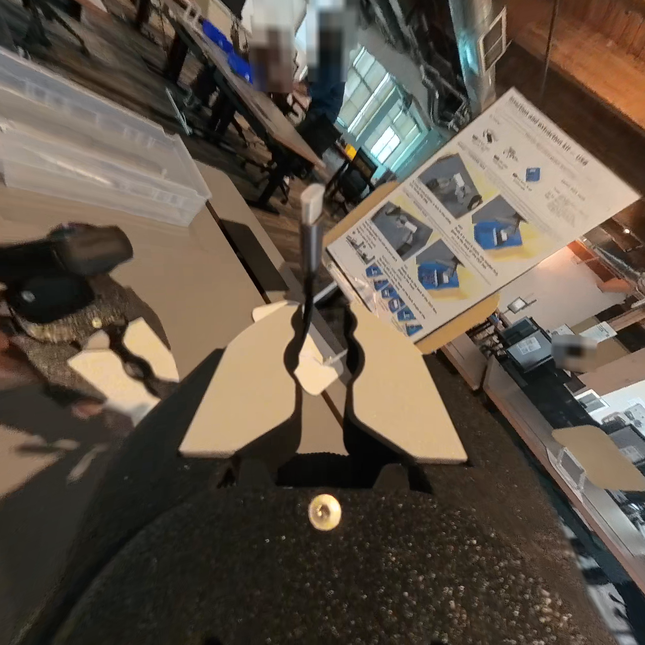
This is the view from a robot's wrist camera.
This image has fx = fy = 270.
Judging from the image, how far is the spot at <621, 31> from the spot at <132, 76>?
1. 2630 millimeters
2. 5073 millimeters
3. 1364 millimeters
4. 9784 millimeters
2

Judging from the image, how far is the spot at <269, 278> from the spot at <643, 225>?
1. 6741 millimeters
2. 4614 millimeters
1

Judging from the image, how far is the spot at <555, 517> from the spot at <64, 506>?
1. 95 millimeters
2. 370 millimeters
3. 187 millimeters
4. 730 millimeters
2

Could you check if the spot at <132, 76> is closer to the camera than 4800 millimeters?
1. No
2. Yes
2

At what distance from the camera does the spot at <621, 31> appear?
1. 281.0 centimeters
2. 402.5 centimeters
1

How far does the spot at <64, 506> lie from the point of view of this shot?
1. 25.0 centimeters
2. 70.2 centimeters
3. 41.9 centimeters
1

